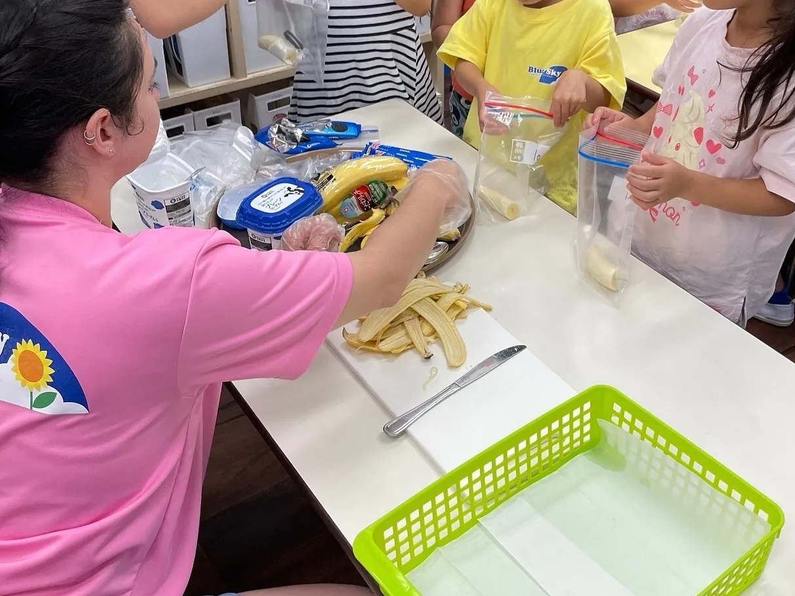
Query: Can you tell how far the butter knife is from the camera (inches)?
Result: About 47.0 inches
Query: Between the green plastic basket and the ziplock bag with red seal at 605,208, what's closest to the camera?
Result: The green plastic basket
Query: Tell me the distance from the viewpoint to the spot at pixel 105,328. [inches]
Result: About 40.3 inches
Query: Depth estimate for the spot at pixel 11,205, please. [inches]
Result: About 41.5 inches
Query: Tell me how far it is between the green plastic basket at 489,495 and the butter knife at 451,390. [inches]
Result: About 5.1 inches
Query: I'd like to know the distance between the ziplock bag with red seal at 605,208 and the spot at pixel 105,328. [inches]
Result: About 22.3 inches
